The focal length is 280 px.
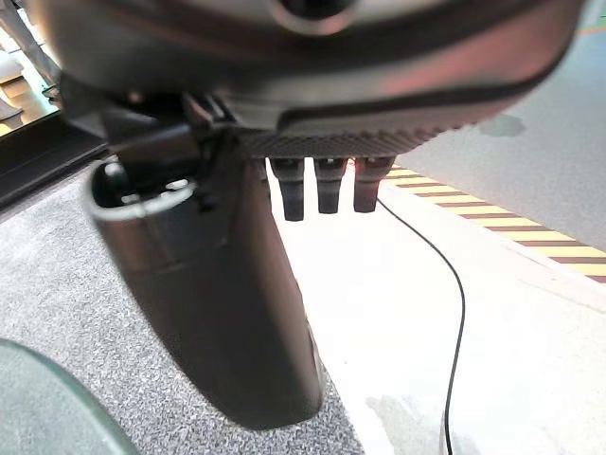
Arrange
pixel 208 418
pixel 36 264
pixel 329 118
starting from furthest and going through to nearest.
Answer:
1. pixel 36 264
2. pixel 208 418
3. pixel 329 118

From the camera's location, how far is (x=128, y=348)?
1.405ft

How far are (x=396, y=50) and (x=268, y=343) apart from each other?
68 millimetres

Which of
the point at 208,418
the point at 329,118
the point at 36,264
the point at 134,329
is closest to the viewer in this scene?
the point at 329,118

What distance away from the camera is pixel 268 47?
4.3cm

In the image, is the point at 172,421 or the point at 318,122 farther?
the point at 172,421

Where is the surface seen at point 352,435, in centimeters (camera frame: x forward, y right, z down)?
(29.2, 5.4, 20.3)

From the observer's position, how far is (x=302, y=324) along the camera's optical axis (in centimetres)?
8.4

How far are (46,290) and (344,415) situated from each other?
1.996 feet

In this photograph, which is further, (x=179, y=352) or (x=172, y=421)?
(x=172, y=421)

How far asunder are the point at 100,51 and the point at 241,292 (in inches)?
1.92

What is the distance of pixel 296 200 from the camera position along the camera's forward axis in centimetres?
14.1

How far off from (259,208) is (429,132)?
41 millimetres

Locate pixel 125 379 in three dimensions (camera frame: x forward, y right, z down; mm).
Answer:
(392, -241, 196)

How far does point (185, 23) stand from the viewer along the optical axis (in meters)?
0.040

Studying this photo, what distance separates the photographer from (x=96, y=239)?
0.638m

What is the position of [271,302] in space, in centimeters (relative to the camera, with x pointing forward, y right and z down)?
(7.0, -0.7, 1.6)

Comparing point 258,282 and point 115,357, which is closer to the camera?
point 258,282

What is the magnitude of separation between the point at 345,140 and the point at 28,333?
0.679 meters

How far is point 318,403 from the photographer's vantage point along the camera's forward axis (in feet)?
0.317

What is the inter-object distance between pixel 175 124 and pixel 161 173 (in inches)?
0.44

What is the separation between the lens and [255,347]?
72 millimetres

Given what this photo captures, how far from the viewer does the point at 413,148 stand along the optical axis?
0.077 m
